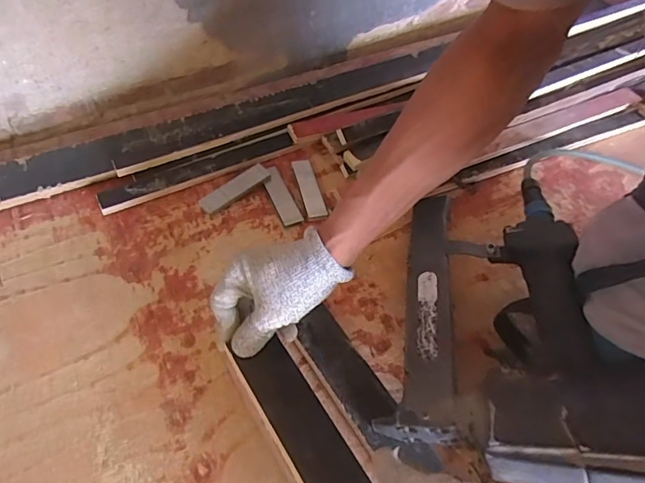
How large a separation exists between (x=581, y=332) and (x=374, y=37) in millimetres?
667

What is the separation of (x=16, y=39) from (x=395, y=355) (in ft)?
1.907

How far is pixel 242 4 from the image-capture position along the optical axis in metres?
0.654

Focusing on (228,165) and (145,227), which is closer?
(145,227)

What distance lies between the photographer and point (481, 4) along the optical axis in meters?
0.999

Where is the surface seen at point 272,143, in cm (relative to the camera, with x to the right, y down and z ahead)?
(-7.4, -14.5, 65.4)

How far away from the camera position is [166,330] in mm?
486

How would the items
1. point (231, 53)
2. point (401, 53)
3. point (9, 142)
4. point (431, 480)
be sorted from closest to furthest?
point (431, 480) → point (9, 142) → point (231, 53) → point (401, 53)

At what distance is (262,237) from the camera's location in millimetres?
574

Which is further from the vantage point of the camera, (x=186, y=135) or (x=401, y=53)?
(x=401, y=53)

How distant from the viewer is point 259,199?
606 mm

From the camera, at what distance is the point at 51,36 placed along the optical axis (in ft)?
1.735

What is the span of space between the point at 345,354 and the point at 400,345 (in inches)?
2.78

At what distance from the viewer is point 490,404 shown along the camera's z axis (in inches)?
15.71

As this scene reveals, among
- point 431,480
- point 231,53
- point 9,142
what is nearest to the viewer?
point 431,480

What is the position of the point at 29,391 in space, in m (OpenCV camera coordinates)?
(-0.280, 0.142, 0.428)

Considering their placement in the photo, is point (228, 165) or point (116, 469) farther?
point (228, 165)

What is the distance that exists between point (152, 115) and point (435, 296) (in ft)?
1.546

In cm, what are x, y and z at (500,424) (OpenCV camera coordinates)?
(13.6, 14.0, 38.7)

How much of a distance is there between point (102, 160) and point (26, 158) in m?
0.097

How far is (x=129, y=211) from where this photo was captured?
0.561 metres

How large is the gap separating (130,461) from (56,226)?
0.953ft

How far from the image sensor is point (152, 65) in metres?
0.648
